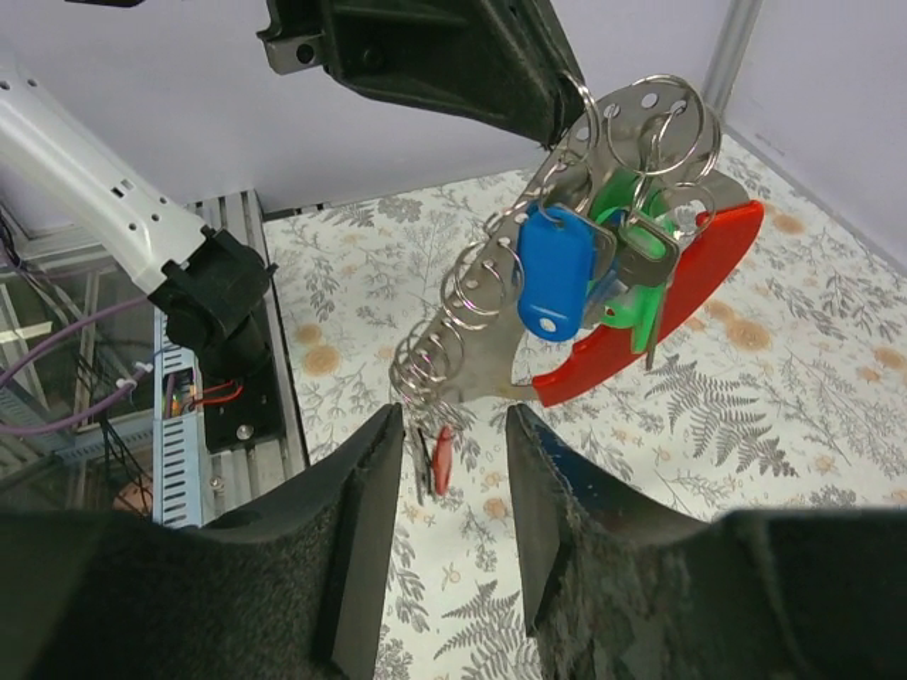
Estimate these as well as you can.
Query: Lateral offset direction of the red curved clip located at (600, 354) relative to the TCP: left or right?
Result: right
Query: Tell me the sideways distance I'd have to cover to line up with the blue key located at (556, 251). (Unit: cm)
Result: right: 2.8 centimeters
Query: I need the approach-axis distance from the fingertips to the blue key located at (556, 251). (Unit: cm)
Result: about 4.1 centimeters
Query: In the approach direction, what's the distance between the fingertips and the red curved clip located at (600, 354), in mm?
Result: about 51 millimeters
